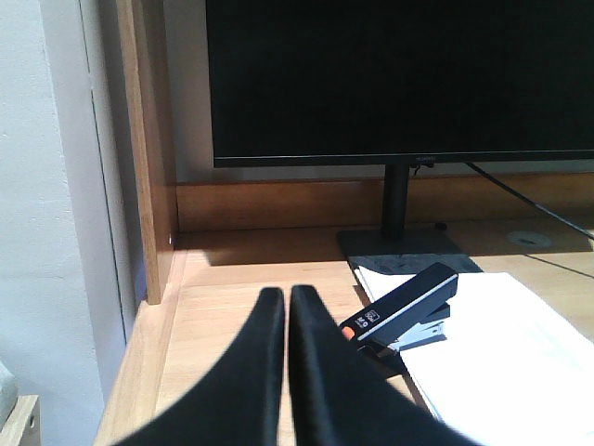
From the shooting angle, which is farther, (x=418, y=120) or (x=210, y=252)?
(x=210, y=252)

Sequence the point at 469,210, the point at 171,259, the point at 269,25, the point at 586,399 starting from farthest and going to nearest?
the point at 469,210 → the point at 171,259 → the point at 269,25 → the point at 586,399

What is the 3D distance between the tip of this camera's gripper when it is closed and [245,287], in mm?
473

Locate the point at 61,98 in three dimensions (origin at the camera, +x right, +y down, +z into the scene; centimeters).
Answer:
(-22.3, -10.5, 46.3)

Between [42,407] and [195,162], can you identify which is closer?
[42,407]

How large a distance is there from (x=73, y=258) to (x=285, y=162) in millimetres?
260

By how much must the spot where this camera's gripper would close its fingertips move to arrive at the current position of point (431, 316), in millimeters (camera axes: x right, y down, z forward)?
(141, 78, 326)

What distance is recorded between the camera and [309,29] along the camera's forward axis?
0.52 m

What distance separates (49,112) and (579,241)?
750 millimetres

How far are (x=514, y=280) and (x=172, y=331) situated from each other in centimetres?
42.8

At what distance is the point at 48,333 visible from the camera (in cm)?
53.0

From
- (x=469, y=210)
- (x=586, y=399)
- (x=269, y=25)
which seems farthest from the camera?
(x=469, y=210)

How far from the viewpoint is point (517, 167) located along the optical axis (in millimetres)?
795

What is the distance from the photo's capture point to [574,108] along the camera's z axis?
57.2cm

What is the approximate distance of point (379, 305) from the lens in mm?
435

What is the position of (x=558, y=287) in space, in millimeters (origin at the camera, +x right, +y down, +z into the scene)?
(347, 106, 589)

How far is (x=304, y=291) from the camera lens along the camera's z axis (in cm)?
11.4

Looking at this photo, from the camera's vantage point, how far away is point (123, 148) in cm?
62.5

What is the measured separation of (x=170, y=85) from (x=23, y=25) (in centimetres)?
26.5

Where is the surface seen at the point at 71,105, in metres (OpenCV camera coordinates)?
(-0.223, -0.104, 0.486)

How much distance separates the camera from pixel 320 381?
0.07 meters

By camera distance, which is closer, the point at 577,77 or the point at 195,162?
the point at 577,77

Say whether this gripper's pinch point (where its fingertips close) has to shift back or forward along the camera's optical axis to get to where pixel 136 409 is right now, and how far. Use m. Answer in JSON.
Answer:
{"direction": "forward", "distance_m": 0.271}

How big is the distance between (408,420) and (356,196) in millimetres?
698

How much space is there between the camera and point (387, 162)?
0.57 m

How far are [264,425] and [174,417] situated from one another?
0.01m

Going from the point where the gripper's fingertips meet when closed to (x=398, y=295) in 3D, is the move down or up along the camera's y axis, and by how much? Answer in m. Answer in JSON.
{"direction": "down", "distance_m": 0.057}
